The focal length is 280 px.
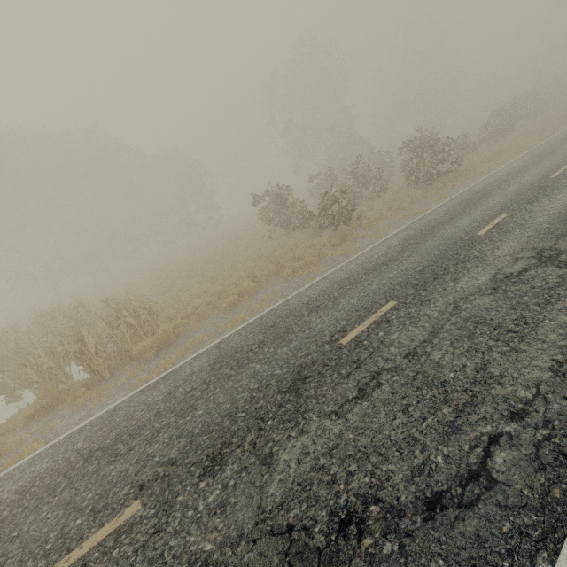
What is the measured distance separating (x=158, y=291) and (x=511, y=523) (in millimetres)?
17244

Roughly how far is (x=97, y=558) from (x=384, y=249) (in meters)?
10.0

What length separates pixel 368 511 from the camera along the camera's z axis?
9.71 ft

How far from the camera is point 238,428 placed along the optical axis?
4.58 m

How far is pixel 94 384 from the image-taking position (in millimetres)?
8633

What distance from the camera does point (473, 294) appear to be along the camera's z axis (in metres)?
5.74

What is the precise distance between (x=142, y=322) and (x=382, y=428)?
8.82 metres

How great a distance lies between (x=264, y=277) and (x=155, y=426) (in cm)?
744

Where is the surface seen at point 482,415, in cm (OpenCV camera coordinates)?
(245, 162, 349)

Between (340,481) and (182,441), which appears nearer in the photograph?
(340,481)

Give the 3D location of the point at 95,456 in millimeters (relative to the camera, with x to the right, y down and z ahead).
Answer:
(-3468, 3191, 5223)

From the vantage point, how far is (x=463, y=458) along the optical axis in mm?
3125

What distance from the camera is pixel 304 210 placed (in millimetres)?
18438

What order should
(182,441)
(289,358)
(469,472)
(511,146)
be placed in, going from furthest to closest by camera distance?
(511,146) → (289,358) → (182,441) → (469,472)

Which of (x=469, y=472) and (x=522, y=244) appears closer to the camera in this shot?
(x=469, y=472)

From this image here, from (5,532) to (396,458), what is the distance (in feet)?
19.3

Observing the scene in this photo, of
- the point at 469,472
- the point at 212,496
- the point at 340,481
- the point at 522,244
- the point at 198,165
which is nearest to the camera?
the point at 469,472

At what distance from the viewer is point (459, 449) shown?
10.6ft

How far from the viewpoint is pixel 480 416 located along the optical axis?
3477 mm

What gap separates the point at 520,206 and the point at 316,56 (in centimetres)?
3431

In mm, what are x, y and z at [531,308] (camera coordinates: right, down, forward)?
(4244, 433, 4859)
